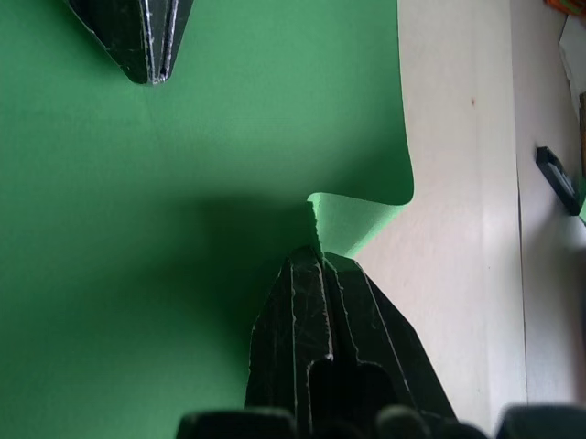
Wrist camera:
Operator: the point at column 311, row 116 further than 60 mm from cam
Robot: Yes.
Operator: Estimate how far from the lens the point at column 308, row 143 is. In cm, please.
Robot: Along the camera's viewing axis, the point at column 308, row 143 is 10.9 cm out.
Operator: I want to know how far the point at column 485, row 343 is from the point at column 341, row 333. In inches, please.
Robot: The actual distance between the point at column 485, row 343 and the point at column 341, row 333 is close to 5.7 in.
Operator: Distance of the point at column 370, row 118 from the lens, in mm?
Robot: From where the picture was taken, the point at column 370, row 118 is about 124 mm away.
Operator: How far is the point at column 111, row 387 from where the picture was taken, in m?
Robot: From the lens, the point at column 111, row 387 is about 0.076 m away.
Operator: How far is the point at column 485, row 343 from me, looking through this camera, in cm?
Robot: Seen from the camera, the point at column 485, row 343 lies at a depth of 17.5 cm.
